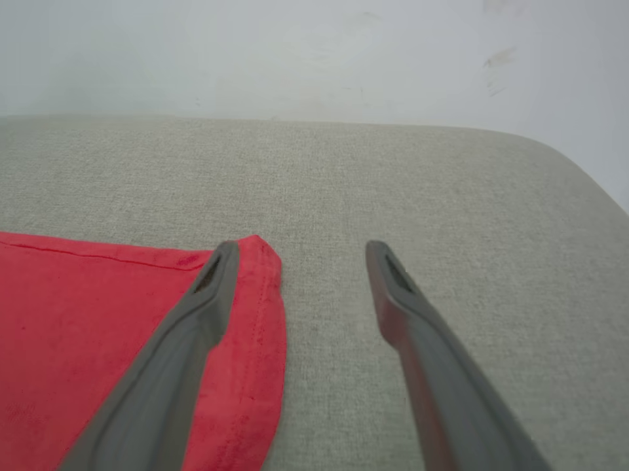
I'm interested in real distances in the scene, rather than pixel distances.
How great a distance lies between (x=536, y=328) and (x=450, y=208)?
0.330 ft

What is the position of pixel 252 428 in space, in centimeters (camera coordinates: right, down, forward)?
(-2.6, 8.0, 13.1)

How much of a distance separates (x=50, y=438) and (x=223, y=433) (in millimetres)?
74

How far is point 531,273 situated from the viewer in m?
0.208

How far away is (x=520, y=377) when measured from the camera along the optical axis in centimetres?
16.1

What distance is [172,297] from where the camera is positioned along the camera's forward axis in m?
0.172

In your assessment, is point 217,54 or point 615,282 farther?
point 217,54

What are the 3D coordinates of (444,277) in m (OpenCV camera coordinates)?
(0.079, 0.025, 0.200)

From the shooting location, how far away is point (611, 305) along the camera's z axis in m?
0.197

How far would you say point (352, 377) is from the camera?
15.5 cm

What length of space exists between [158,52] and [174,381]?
1.825 ft

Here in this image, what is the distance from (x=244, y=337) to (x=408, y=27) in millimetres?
486

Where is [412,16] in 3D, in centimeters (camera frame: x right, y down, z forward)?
(13.7, -30.7, 44.3)

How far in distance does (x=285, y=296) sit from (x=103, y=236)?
0.130 meters

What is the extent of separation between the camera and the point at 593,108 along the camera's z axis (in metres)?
0.529

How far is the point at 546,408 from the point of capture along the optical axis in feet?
0.499

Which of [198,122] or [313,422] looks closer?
[313,422]

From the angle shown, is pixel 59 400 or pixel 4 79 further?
pixel 4 79

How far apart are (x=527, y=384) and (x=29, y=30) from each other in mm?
725

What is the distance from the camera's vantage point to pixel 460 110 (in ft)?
1.756

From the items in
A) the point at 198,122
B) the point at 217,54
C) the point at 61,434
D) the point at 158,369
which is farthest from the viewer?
the point at 217,54

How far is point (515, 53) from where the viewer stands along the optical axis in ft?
1.554

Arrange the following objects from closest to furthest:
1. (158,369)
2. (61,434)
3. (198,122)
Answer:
(158,369) < (61,434) < (198,122)
